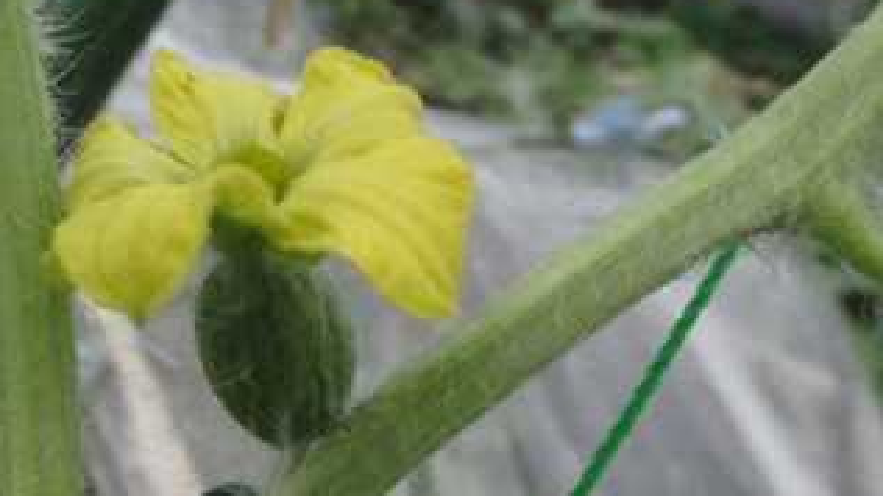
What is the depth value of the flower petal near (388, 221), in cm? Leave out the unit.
17
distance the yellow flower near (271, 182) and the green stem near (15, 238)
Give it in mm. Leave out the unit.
24
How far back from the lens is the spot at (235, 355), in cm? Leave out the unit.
19
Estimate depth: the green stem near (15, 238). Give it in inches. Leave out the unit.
8
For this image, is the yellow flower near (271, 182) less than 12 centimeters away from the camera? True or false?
False.
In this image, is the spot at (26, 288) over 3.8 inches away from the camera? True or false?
True.
